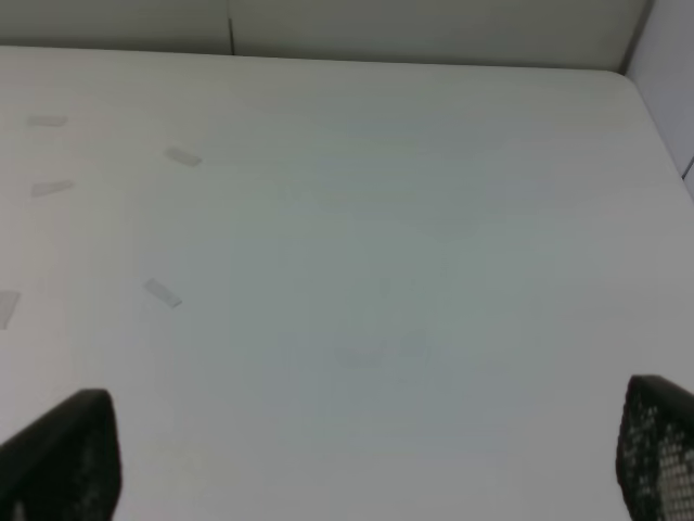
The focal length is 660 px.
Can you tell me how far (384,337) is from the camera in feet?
1.51

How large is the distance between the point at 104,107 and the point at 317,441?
1.245ft

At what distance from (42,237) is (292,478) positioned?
0.27m

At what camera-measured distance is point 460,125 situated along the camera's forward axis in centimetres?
62.7

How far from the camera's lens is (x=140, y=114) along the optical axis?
604mm

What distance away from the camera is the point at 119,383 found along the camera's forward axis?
0.42 metres

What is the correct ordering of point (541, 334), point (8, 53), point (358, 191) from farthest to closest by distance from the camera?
point (8, 53) → point (358, 191) → point (541, 334)

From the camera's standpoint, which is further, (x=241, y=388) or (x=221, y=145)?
(x=221, y=145)

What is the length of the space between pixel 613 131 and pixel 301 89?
301 millimetres

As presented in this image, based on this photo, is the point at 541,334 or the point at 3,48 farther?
the point at 3,48

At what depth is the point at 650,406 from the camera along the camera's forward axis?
103mm

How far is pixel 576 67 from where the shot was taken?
710 millimetres

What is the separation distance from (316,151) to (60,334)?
26.3 cm

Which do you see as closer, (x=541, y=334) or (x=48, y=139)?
(x=541, y=334)

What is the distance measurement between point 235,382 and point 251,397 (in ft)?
0.05

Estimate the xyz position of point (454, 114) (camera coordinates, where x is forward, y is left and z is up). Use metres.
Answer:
(0.638, -0.102, 0.141)

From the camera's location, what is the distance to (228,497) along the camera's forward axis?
0.38 meters

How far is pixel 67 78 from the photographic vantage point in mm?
631

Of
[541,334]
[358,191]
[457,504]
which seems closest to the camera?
[457,504]

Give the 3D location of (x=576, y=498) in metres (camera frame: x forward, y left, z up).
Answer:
(0.392, -0.133, -0.140)

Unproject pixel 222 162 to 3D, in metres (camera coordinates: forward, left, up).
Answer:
(0.569, 0.109, 0.085)

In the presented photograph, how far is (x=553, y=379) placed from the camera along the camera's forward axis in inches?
17.55

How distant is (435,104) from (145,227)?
0.30 meters
